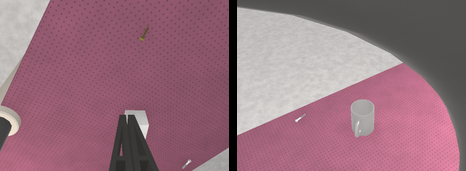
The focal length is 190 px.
> Straight-line distance, the bolt at <144, 34> to the point at <83, 51>? (in meters) No need to be exact. Leave out the unit.
0.12
> Give an estimate of the distance between the point at <82, 81> and the point at <130, 38>. (in meters) No need to be exact. Leave out the unit.
0.14
> What's the camera's distance to the point at <83, 51>? (in meters) No need to be exact. Leave out the unit.
0.38
